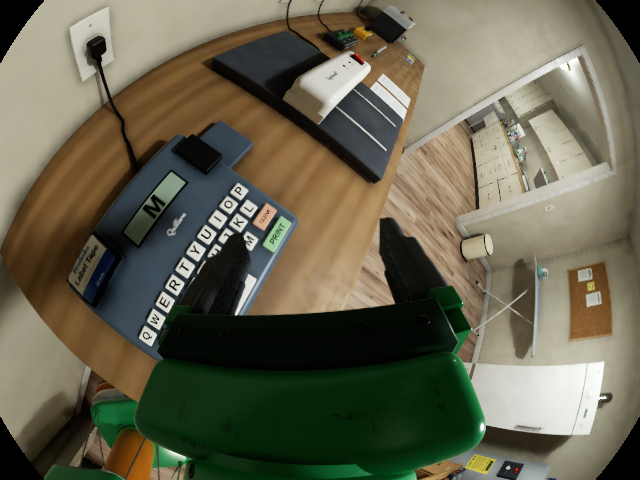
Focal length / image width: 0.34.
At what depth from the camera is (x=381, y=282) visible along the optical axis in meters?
1.55

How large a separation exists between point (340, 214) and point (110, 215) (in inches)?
14.76

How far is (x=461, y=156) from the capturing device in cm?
310.6

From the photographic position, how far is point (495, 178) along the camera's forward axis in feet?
8.67

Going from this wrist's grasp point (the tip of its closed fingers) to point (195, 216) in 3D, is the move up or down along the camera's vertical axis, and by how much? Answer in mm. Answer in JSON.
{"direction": "up", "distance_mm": 31}

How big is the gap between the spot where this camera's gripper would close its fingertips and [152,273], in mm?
199

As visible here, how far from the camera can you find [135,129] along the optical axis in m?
0.25

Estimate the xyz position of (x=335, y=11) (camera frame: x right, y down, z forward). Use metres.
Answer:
(0.083, -1.227, 0.722)

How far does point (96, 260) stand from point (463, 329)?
312 millimetres

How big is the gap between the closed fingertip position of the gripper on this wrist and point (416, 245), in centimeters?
7.2

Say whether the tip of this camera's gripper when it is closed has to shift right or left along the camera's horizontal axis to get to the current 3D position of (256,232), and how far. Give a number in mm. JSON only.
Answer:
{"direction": "left", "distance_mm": 76}

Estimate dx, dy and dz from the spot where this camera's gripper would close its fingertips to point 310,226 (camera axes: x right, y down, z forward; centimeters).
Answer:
(-1.0, -2.5, 22.1)

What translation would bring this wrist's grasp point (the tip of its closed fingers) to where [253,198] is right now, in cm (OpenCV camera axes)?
(-8.4, -5.8, 13.0)

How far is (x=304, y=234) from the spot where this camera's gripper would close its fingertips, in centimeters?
21.3

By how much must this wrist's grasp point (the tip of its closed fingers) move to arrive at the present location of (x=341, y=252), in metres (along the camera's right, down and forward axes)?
(0.044, 0.021, 0.240)

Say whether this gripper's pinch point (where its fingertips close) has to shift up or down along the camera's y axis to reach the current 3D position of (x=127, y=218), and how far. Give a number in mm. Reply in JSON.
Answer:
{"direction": "up", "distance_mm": 28}

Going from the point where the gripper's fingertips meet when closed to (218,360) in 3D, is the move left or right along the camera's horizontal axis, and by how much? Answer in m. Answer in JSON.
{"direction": "left", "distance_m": 0.023}

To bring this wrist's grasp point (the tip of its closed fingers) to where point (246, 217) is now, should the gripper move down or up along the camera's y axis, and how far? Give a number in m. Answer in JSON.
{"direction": "up", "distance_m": 0.031}

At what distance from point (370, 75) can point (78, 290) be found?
3.060 ft

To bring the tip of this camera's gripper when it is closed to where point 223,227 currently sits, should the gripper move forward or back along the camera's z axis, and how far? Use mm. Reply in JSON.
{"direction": "forward", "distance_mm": 103}
